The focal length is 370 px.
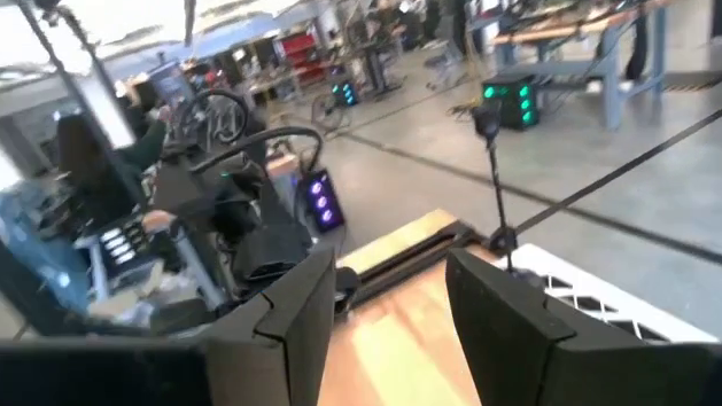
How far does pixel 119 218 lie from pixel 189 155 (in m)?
1.770

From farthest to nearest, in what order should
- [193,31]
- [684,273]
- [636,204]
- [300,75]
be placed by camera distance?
[300,75], [193,31], [636,204], [684,273]

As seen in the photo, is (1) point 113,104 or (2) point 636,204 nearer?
(2) point 636,204

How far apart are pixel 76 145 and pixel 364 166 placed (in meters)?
2.690

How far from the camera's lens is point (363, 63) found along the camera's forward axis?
225.89 inches

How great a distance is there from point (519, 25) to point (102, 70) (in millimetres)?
3455

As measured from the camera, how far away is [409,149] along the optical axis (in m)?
4.070

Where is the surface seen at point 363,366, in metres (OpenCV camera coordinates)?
(0.004, 0.268, 0.611)

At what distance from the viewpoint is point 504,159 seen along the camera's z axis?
3.134 metres

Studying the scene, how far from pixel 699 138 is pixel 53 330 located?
11.257ft

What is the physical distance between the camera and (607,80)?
298.5 centimetres

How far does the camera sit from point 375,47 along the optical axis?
567.7cm

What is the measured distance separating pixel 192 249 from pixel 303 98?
427.0 centimetres

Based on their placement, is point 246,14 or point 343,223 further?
point 246,14

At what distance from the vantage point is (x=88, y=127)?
169.8 centimetres

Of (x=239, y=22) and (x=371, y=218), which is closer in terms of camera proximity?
(x=371, y=218)

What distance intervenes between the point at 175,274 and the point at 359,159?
8.399 feet

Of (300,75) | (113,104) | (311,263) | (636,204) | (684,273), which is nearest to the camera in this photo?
(311,263)

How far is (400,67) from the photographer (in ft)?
19.058

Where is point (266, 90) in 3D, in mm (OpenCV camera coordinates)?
(-1394, -1676, 5507)

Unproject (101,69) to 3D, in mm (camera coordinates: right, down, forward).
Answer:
(-1627, -839, 2311)

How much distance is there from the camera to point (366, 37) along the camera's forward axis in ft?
18.392

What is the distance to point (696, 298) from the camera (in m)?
1.488
